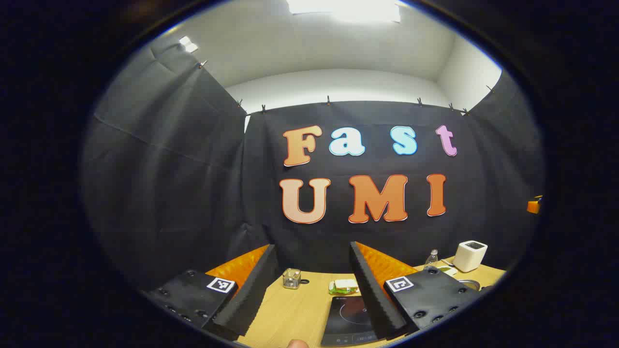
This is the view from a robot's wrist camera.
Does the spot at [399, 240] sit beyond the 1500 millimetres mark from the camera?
No

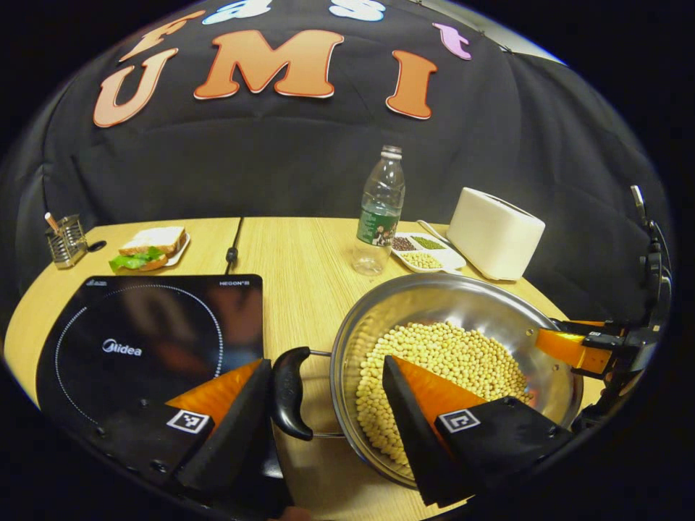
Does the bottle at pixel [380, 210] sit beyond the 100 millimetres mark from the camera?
Yes

